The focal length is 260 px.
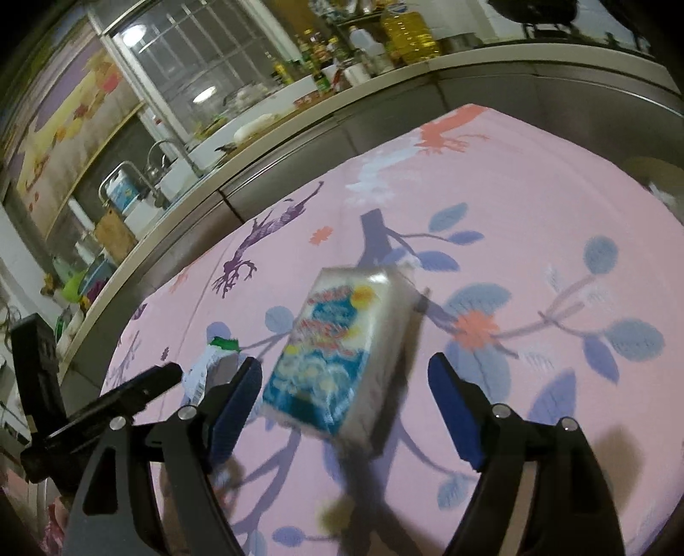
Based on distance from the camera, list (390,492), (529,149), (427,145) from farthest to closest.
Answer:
(427,145), (529,149), (390,492)

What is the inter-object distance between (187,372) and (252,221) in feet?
1.122

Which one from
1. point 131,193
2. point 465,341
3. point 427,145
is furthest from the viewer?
point 131,193

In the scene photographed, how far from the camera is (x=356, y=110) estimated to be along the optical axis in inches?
24.67

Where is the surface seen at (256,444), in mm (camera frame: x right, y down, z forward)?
(-66, 116, 167)

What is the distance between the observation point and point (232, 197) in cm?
65.6

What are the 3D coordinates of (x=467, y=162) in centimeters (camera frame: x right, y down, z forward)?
(14.3, -15.1, 25.6)

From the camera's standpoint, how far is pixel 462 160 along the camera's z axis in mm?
263

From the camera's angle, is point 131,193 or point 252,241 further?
point 131,193

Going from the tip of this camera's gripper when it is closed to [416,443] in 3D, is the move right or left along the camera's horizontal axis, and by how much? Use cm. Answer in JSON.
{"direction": "right", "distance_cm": 3.8}

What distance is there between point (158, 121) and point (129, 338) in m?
1.025

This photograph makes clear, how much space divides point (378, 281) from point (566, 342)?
0.120 metres

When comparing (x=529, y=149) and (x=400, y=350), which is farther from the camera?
(x=529, y=149)

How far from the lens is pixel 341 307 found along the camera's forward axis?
15.8cm

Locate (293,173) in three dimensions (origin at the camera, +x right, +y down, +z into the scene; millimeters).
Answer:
(-141, -331, 676)

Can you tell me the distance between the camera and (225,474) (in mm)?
159

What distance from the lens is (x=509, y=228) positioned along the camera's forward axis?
0.172 meters

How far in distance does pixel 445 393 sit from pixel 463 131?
385 mm

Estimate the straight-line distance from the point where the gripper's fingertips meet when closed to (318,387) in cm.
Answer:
2.0

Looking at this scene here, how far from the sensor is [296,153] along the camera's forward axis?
649mm

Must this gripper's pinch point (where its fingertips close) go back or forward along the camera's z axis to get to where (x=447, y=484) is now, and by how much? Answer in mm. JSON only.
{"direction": "back", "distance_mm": 31}

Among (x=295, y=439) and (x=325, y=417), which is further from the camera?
(x=295, y=439)

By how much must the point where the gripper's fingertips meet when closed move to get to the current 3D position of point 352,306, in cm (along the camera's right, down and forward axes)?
(0.4, -2.8, 2.5)

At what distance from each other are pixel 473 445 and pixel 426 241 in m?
0.174

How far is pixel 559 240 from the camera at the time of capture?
0.459 feet

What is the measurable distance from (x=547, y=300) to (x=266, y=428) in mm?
212

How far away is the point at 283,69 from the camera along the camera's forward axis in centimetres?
88.3
